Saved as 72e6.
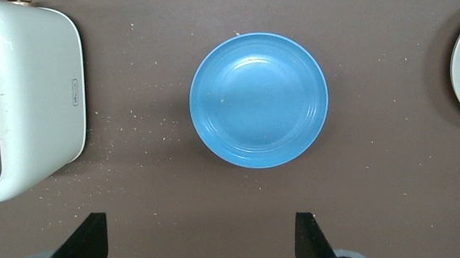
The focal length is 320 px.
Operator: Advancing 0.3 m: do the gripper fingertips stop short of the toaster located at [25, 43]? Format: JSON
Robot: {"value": false}
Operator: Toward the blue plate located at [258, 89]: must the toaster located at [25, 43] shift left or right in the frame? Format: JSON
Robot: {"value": "right"}
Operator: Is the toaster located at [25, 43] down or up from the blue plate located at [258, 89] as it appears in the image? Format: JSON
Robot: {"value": "up"}
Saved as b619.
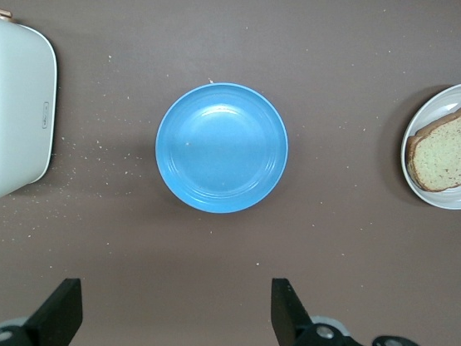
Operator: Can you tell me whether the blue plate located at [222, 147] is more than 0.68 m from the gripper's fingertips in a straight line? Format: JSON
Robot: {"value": false}
